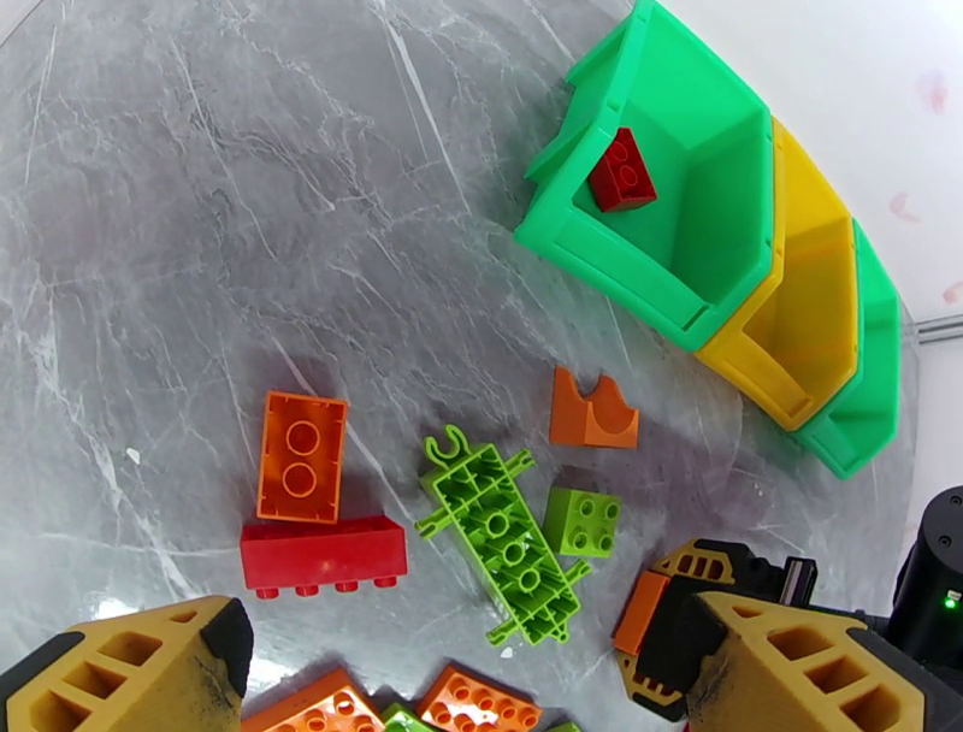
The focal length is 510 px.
<question>If I tell the robot to shift its gripper rightward in the camera frame, will that help it reach the orange brick at pixel (299, 486)?</question>
<answer>No</answer>
<question>If a cursor moved straight across the picture from left to right, would it pass the small lime brick at pixel (579, 517) before the orange brick at pixel (299, 486)?</question>
<answer>No</answer>
